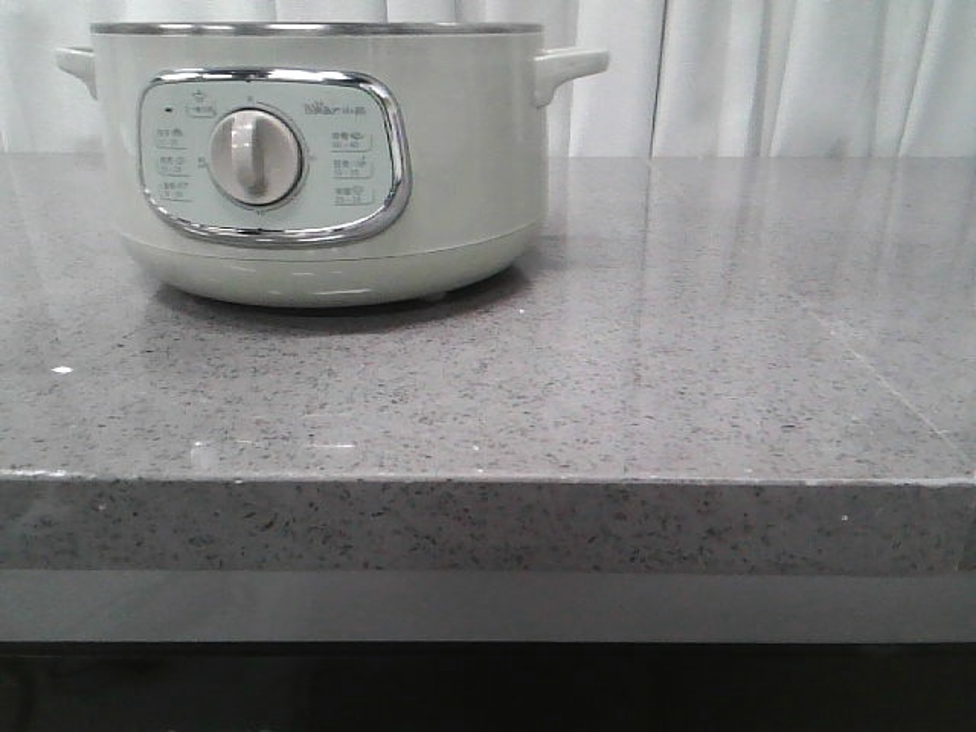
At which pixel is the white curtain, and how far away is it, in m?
(680, 80), 0.800 m
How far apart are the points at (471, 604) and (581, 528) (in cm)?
6.7
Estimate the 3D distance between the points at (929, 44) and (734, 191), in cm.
23.6
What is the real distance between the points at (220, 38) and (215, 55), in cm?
0.7
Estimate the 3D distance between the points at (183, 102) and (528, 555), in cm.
23.6
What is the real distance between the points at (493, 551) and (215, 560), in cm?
9.8
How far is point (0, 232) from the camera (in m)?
0.872
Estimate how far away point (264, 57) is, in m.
0.312
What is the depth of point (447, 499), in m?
0.254
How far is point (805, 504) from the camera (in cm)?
25.3
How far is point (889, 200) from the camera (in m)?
0.854
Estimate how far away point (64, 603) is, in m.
0.296
